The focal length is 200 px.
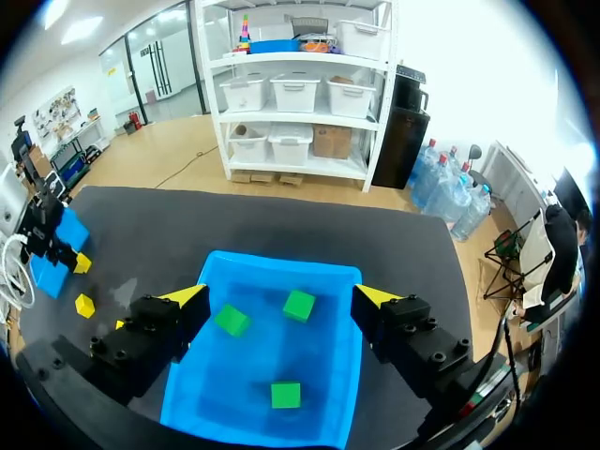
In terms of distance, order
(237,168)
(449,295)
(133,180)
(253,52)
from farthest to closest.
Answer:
(133,180)
(237,168)
(253,52)
(449,295)

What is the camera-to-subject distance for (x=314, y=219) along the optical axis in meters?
0.337

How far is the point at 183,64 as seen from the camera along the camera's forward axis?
209.3cm

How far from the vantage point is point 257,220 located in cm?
33.9

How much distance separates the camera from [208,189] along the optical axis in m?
1.541

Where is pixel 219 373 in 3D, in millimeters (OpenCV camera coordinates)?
(-83, 188, 175)

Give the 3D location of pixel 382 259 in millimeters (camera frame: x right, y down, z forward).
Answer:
(147, 63, 283)

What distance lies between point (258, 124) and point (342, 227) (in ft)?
4.005

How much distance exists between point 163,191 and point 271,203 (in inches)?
10.75

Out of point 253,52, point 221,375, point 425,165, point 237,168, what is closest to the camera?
point 221,375

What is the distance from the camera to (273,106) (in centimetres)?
119.2

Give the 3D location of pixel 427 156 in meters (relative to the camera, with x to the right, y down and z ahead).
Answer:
(1.044, -0.471, 1.162)

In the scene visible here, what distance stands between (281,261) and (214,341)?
0.460ft

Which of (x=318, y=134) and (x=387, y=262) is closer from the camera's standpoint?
(x=387, y=262)

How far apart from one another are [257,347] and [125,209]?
447 millimetres

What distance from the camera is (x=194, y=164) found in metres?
1.811

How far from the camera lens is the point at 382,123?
3.375 ft

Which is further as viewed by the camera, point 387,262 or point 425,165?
point 425,165

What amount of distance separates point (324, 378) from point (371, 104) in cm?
148.8

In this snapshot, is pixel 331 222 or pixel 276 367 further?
pixel 331 222

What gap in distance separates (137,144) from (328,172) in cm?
306.2

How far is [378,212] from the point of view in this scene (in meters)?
0.347

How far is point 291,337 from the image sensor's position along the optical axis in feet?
0.690
